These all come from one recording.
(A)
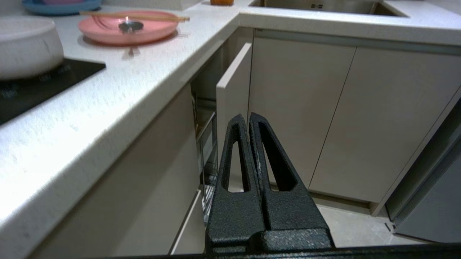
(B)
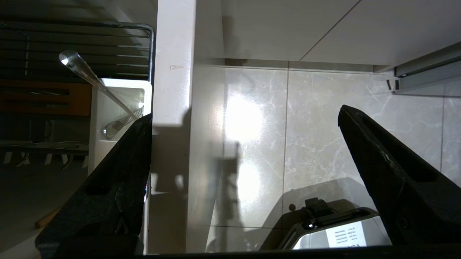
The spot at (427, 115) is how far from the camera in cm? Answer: 89.5 cm
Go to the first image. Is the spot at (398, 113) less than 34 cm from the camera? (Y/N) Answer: N
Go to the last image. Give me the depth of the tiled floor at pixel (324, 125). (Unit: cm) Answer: 89.1 cm
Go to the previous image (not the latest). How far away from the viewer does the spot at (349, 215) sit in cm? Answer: 108.8 cm
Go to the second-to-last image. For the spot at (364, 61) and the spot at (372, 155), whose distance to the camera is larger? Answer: The spot at (372, 155)
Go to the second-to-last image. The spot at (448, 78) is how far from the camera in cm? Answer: 67.5 cm
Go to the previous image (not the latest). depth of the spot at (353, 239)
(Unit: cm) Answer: 100.7 cm
